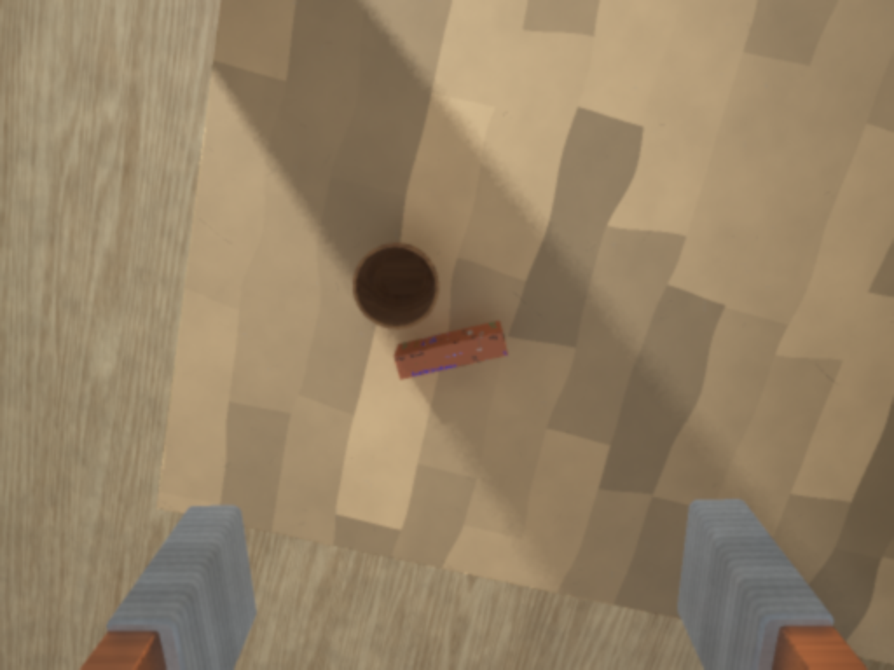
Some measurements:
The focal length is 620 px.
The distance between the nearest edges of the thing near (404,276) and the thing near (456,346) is 2.6 cm.
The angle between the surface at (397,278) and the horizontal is 0 degrees.
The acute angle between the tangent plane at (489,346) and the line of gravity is 89 degrees.
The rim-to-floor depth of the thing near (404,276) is 5.7 cm.
